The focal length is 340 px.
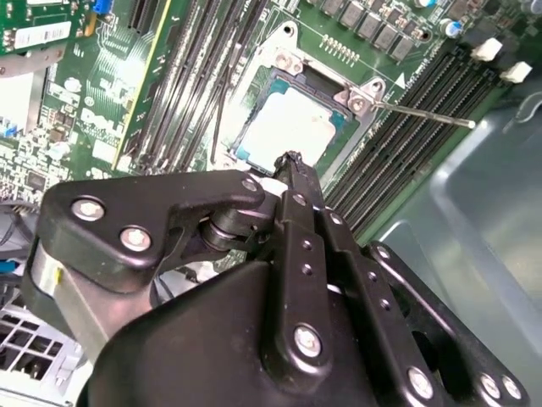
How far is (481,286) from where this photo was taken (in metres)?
0.149

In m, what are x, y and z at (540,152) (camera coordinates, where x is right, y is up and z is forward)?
(0.125, 0.022, 0.153)

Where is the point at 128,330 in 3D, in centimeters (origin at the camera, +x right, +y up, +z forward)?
(-2.4, -2.2, 5.7)

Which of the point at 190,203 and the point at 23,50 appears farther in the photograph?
the point at 23,50

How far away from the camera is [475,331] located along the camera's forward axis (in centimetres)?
14.2

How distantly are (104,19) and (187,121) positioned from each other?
2.55 inches

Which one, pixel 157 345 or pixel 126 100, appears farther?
pixel 126 100

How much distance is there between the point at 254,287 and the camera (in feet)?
0.256

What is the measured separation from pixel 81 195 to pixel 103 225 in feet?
0.034

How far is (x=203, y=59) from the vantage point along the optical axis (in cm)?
17.8

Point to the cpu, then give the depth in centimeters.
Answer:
[284,127], 19.0 centimeters

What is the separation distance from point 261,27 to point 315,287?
0.143 meters

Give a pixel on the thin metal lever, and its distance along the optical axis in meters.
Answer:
(428, 114), 0.141 meters

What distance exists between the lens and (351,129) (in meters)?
0.196

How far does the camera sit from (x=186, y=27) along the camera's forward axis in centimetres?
16.9

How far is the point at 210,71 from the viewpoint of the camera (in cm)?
18.1

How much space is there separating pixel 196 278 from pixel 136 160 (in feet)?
0.355

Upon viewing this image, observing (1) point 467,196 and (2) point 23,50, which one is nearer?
(2) point 23,50

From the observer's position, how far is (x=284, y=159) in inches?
6.30
